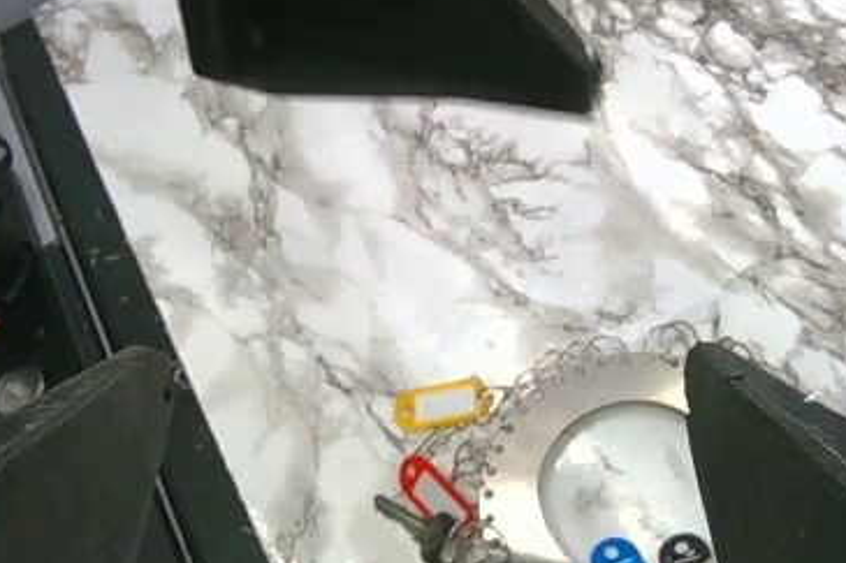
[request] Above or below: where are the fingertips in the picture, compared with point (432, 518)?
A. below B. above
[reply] B. above
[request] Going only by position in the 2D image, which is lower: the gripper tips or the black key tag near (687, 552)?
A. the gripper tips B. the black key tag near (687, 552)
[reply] B. the black key tag near (687, 552)
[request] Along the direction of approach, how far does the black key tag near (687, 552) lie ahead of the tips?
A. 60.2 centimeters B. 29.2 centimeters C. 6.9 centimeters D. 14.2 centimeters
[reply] C. 6.9 centimeters
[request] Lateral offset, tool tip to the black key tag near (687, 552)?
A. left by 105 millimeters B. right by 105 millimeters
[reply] B. right by 105 millimeters
